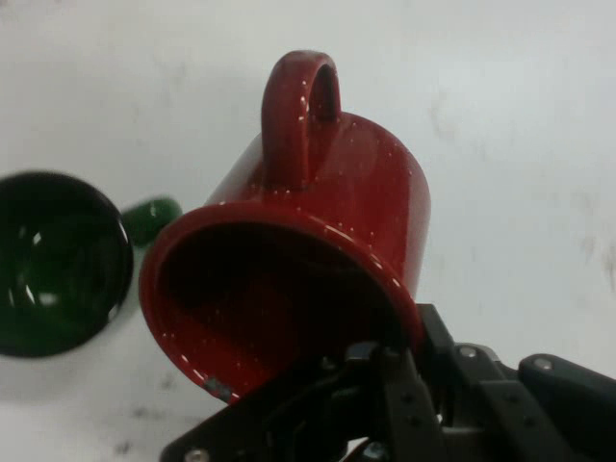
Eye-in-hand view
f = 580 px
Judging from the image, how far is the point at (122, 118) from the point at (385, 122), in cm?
16.9

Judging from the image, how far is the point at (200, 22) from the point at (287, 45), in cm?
5.8

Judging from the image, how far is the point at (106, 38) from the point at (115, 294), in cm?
18.1

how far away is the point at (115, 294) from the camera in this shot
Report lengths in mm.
289

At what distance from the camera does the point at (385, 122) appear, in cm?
38.2

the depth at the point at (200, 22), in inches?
15.0

